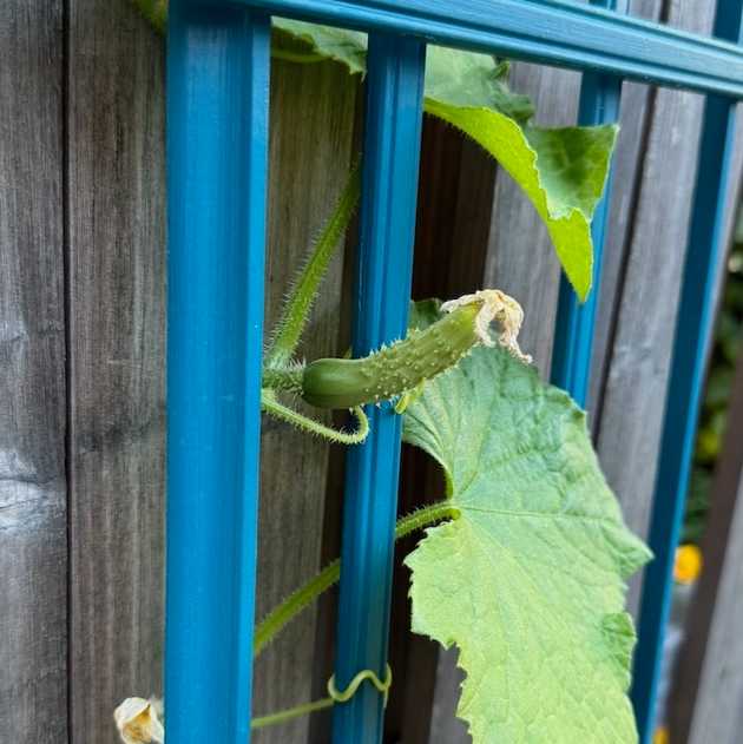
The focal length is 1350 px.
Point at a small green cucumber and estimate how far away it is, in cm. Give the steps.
Position in the image: (394, 363)
Opposite edges: (304, 399), (477, 330)
Size in the image = √((477 - 304)² + (399 - 330)²) = 186 px
Real size ≈ 6.1 cm
Depth = focal length × real size / size in the image = 1350 × 6.1 / 186 = 44.3 cm
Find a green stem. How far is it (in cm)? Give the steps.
Position in the image: (313, 275)
Opposite edges: (270, 367), (360, 169)
Size in the image = √((360 - 270)² + (367 - 169)²) = 217 px
Real size ≈ 7.6 cm
Depth = focal length × real size / size in the image = 1350 × 7.6 / 217 = 47.3 cm
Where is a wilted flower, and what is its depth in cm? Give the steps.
Position in the image: (497, 314)
Opposite edges: (464, 295), (531, 357)
Size in the image = √((531 - 464)² + (357 - 295)²) = 91 px
Real size ≈ 2.9 cm
Depth = focal length × real size / size in the image = 1350 × 2.9 / 91 = 43.0 cm
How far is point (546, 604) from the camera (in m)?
0.49
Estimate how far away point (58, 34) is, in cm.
43.8
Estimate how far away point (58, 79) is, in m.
0.44
